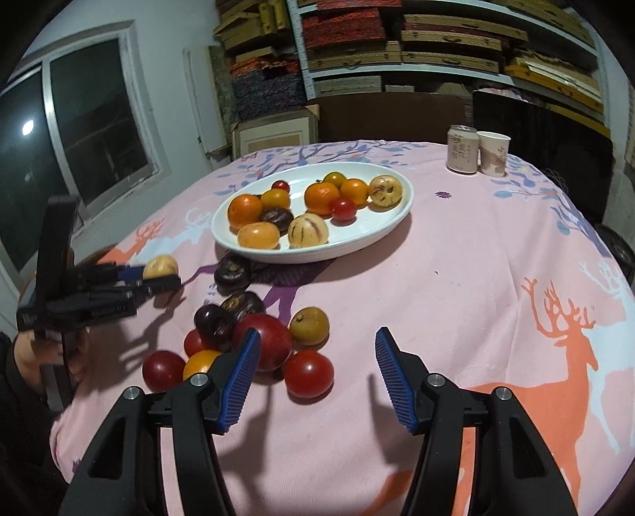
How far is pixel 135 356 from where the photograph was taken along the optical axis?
0.180m

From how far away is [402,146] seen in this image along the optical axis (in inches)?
20.68

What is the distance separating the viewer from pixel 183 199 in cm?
47.2

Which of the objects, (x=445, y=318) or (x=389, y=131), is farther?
(x=389, y=131)

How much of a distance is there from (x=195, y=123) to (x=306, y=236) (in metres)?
1.567

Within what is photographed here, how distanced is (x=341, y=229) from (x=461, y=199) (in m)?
0.196

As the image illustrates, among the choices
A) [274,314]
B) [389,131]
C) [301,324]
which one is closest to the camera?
[301,324]

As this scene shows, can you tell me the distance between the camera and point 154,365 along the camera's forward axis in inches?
5.33

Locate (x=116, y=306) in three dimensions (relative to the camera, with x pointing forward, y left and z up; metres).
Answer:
(0.135, 0.153, -0.027)

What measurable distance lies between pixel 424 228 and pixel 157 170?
154.6cm

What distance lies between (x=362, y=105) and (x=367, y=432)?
4.674 feet

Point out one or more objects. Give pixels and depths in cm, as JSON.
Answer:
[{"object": "cup", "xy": [493, 154], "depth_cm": 33.6}, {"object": "can", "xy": [461, 150], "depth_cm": 35.7}, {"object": "white plate", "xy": [397, 220], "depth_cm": 21.6}, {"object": "big red fruit", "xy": [268, 341], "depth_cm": 14.3}]

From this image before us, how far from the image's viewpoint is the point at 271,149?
702 millimetres

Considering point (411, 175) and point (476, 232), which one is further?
point (411, 175)

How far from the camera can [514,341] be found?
127 millimetres

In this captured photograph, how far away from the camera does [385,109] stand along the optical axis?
1071 mm

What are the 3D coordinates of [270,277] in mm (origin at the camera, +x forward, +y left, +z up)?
(236, 47, -6)

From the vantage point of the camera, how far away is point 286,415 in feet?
0.438
